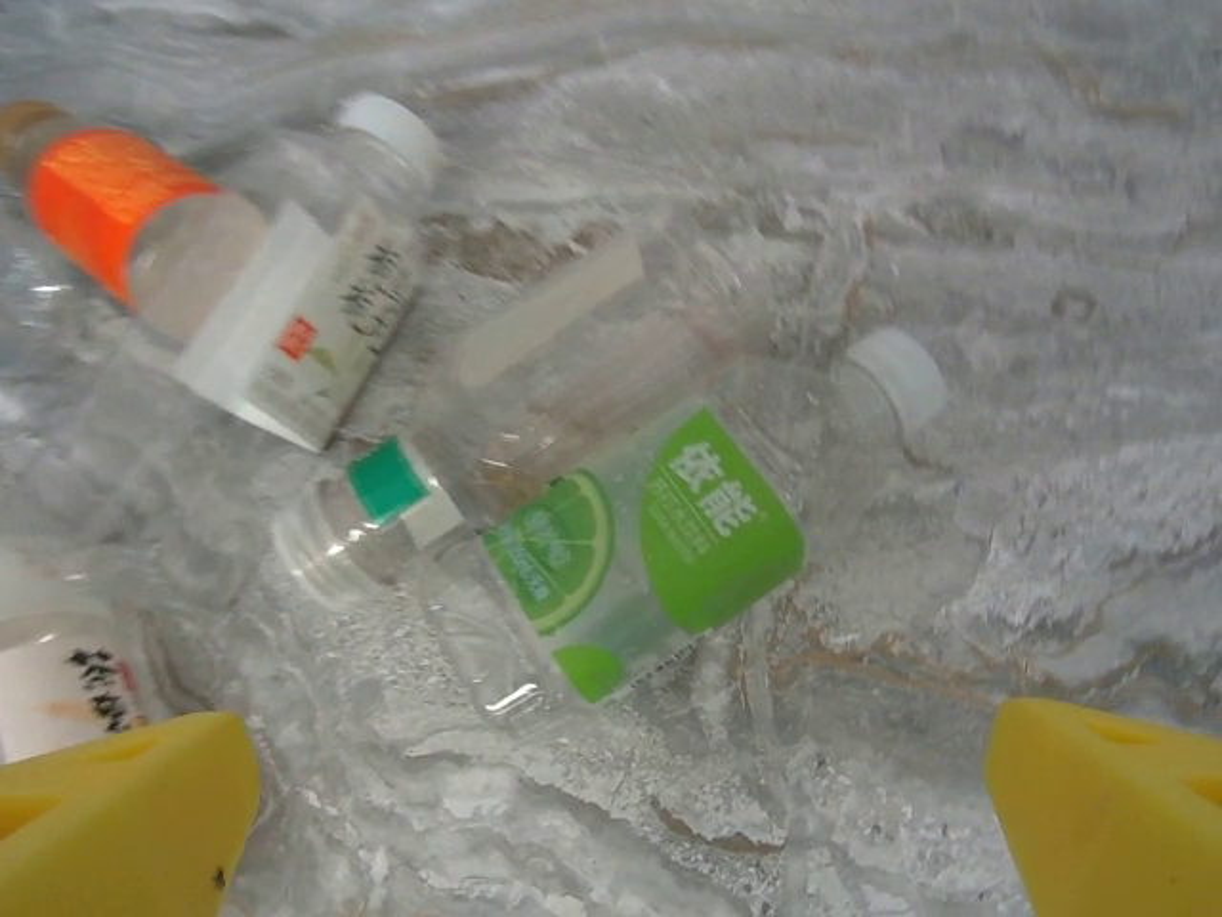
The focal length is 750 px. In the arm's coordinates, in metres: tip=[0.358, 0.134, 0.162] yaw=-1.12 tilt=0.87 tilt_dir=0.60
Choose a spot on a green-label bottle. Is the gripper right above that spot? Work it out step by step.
Green-label bottle: pixel (640, 554)
Going straight down, the gripper lands at: (704, 765)
Error right in the image ≈ -0.009 m
Error up in the image ≈ 0.050 m
Image right, in the arm's axes = (cos(yaw), sin(yaw)) = (cos(-1.12), sin(-1.12)) = (0.436, -0.900)
Image up, in the arm's axes = (-sin(yaw), cos(yaw)) = (0.900, 0.436)
Move = error right × image right + error up × image up = -0.009 × (0.436, -0.900) + 0.050 × (0.900, 0.436) = (0.041, 0.030) m
Goal = tip + move = (0.358, 0.134) + (0.041, 0.030) = (0.399, 0.164) m
Distance to move = √(0.041² + 0.030²) = 0.051 m
Lined up (within 0.02 m)? 0.051 ≥ 0.02, so no
